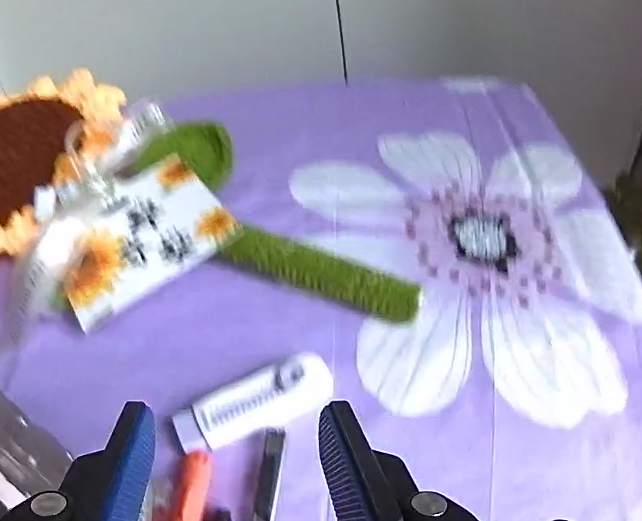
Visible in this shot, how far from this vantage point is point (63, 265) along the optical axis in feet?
0.814

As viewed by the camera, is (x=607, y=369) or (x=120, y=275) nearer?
(x=607, y=369)

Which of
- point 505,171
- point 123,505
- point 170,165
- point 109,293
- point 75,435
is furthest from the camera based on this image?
point 505,171

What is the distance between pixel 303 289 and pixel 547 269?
153 millimetres

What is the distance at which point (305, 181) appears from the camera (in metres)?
0.342

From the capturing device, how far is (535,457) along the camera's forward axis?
20.1 cm

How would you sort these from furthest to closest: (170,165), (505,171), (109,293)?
1. (505,171)
2. (170,165)
3. (109,293)

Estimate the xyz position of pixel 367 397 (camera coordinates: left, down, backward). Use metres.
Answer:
(-0.024, 0.067, -0.230)

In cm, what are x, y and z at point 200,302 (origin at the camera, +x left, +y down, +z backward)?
(7.1, 2.5, -27.5)

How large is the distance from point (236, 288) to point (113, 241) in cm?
8.2

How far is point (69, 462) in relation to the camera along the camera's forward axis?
191 millimetres

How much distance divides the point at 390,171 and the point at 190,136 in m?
0.152

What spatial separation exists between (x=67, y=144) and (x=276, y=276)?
0.191 meters

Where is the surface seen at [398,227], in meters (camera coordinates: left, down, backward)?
(-0.050, -0.021, -0.304)

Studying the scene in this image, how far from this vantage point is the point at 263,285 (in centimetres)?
28.1

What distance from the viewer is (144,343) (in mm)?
258

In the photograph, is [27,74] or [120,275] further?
[27,74]

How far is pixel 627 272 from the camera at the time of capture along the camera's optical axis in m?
0.268

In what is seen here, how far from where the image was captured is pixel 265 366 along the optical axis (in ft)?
0.803

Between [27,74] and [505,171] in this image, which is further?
[27,74]

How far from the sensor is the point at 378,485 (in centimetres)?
8.2

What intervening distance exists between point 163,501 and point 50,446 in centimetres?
5.9

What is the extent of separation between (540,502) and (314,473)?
4.32 inches
